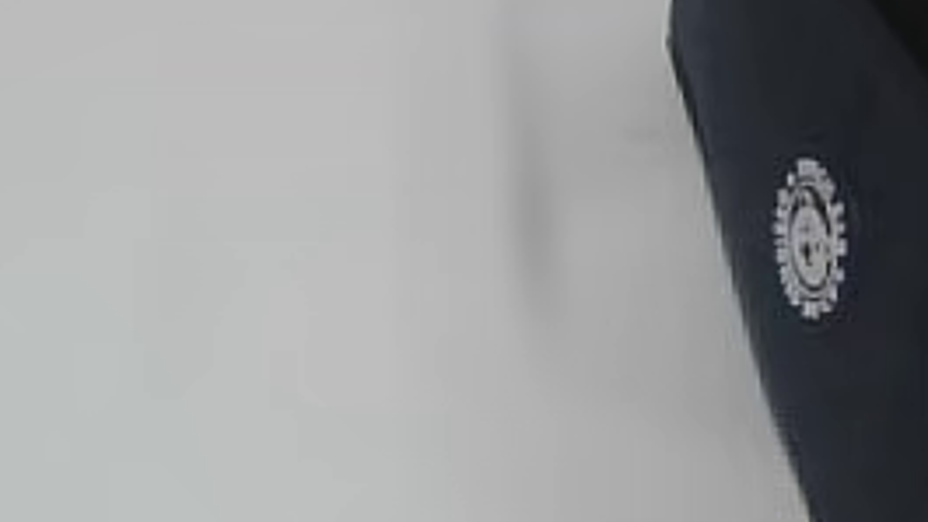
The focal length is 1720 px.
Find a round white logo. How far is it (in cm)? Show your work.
Position in the image: (807, 222)
Edge pixels: (810, 159), (810, 317)
Size in pixels = 317 − 159 = 158 px
Actual size ≈ 3.5 cm
Depth = focal length × actual size ÷ size in pixels = 1720 × 3.5 ÷ 158 = 38.1 cm
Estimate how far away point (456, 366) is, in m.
0.456
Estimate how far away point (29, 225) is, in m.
0.511
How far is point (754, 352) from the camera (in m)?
0.438
